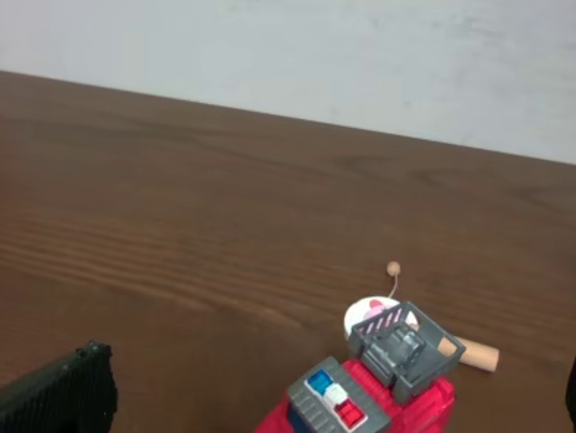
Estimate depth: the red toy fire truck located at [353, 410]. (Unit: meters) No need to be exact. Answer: About 0.20m
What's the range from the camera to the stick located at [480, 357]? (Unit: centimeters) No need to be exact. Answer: About 30cm
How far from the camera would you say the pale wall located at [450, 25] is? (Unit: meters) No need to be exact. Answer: About 0.52m
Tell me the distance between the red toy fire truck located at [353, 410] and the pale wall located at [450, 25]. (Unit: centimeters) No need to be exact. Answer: About 47cm
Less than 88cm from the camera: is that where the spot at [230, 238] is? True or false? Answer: True
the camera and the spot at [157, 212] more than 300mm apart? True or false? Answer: True
